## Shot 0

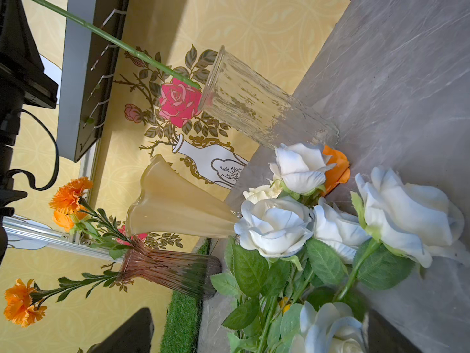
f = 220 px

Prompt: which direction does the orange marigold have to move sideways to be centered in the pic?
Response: right

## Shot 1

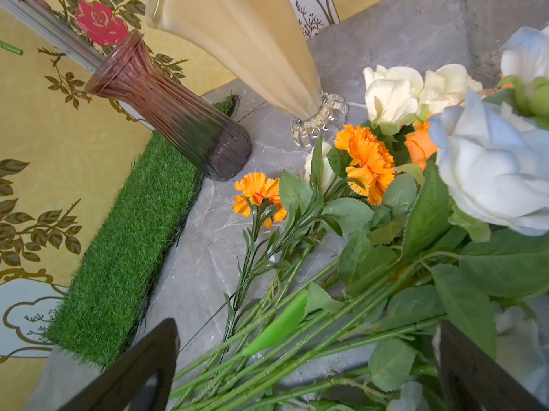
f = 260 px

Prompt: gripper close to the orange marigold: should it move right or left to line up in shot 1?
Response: right

